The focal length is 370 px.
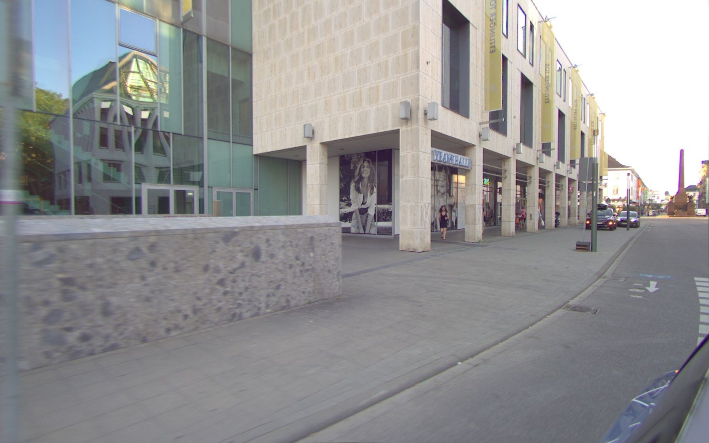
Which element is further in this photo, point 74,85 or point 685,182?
point 685,182

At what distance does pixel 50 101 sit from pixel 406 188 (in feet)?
36.7

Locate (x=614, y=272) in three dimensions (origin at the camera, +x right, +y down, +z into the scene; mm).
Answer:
(6756, 1360, 9369)

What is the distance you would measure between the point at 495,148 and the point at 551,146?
820 centimetres

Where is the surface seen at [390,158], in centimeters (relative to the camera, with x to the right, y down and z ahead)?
(192, -268, 1734)

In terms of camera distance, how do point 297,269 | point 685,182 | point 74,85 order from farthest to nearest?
1. point 685,182
2. point 297,269
3. point 74,85

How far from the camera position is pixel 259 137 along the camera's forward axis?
60.9ft

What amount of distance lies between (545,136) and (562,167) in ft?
23.2

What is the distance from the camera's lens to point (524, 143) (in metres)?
21.7

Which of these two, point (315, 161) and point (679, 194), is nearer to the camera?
point (315, 161)

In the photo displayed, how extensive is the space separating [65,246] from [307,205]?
500 inches

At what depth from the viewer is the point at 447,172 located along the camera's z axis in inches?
839

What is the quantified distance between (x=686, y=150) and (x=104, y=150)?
88.1 metres

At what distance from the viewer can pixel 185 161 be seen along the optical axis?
943 inches

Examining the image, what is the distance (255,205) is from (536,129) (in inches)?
713

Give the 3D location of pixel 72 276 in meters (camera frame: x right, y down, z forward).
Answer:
(-2.73, 0.56, 3.61)

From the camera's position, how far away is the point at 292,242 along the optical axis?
5741 millimetres

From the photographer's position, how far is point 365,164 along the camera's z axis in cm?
1838

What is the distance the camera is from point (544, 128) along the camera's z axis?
78.5 ft

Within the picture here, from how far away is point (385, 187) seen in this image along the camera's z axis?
17.6 m

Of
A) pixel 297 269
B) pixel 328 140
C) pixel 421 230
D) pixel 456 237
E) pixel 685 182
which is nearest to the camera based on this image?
pixel 297 269

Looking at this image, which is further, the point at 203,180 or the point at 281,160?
the point at 281,160

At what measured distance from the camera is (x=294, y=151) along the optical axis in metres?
18.9
